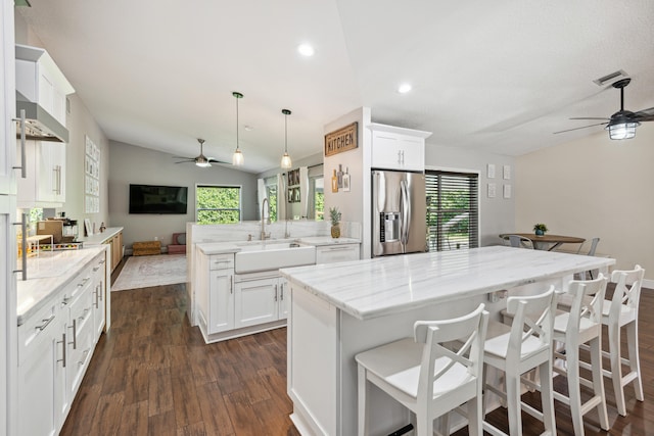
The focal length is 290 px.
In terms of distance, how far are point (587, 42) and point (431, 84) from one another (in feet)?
4.30

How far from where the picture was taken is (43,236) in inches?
95.7

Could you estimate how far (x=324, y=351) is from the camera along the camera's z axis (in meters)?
1.40

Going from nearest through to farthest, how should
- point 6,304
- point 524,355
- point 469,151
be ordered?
1. point 6,304
2. point 524,355
3. point 469,151

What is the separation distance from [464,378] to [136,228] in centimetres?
913

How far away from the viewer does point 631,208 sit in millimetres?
4684

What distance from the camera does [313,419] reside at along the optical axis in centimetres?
151

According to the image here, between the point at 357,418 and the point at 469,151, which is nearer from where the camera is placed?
the point at 357,418

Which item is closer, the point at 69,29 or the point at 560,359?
the point at 560,359

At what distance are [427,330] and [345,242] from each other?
2537 millimetres

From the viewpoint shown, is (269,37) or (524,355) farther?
(269,37)

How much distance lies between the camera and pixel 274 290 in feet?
10.1

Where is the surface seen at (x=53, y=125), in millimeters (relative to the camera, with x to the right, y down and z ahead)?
(-1554, -529, 1641)

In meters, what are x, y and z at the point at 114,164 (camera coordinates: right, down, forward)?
(-5.77, -1.45, 7.85)

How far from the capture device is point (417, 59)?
8.95ft

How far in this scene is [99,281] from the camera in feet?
8.64

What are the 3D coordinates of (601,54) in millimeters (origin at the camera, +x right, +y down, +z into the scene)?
(2613, -1557, 2748)

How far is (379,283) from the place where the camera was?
4.75 feet

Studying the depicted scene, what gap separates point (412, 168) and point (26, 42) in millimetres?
4138

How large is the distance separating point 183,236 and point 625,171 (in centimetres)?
981

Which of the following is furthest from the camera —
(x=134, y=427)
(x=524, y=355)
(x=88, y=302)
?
(x=88, y=302)

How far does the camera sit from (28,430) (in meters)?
1.18

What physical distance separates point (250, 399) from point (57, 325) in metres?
1.21
